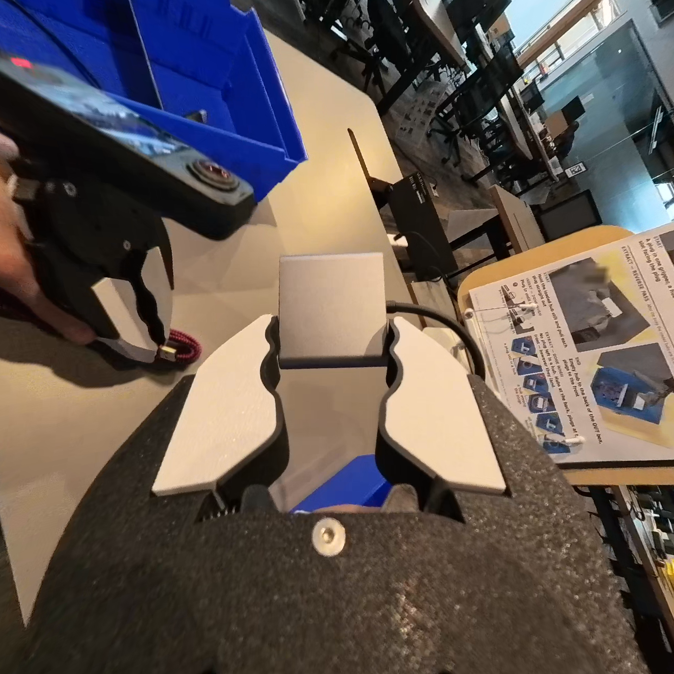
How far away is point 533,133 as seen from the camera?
14.345 feet

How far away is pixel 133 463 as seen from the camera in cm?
6.5

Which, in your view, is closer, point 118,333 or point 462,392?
point 462,392

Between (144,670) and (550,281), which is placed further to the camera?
(550,281)

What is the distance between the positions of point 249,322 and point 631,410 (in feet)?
1.632

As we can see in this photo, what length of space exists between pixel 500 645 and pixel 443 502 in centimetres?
2.5

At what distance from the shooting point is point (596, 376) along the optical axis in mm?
387

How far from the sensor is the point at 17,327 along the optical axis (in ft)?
0.700

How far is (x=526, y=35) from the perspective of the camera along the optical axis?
15.192 ft

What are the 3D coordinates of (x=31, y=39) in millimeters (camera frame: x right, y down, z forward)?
(-297, -289, 275)

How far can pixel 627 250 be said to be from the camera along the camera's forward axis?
38.0 cm

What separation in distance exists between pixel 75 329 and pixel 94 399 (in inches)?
2.83

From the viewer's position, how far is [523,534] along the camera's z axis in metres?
0.054

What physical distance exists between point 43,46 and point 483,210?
2.417m

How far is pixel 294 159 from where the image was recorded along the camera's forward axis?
34.4cm

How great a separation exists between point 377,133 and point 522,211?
1559 millimetres

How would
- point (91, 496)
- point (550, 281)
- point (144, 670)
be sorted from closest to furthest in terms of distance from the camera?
1. point (144, 670)
2. point (91, 496)
3. point (550, 281)

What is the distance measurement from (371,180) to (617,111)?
7.355m

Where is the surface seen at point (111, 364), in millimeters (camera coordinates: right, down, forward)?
(-194, 23, 243)

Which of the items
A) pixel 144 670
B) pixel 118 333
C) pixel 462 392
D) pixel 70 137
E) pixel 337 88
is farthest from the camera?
pixel 337 88

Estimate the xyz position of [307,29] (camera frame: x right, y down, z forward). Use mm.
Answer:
(-242, -2479, 2278)

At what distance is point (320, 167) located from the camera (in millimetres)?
523
